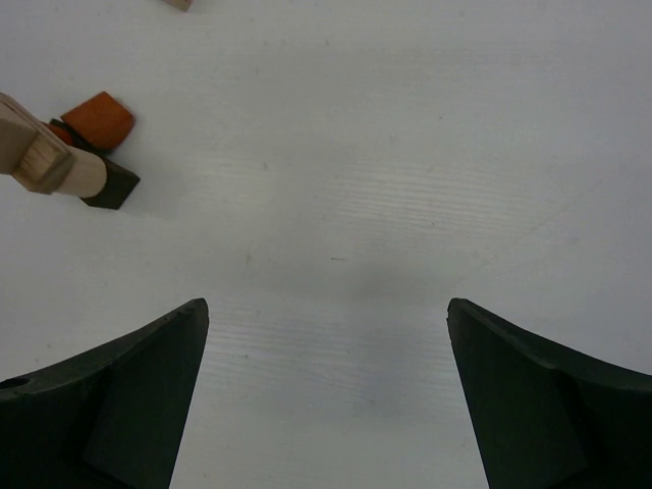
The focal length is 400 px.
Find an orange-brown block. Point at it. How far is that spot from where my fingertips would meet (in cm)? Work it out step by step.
Where the fingertips would meet: pixel (330, 299), depth ≈ 14.9 cm
Orange-brown block: pixel (103, 121), depth ≈ 27.2 cm
Ahead = object depth - fingertip depth = 27.2 - 14.9 = 12.3 cm
Right of the fingertips ≈ -15.7 cm
Down from the fingertips ≈ -10.6 cm
Straight-line distance = √(ahead² + right² + down²) = √(12.3² + (-15.7)² + (-10.6)²) = 22.6 cm
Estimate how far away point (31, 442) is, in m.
0.061
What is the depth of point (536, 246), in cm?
25.1
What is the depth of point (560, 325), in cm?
25.0
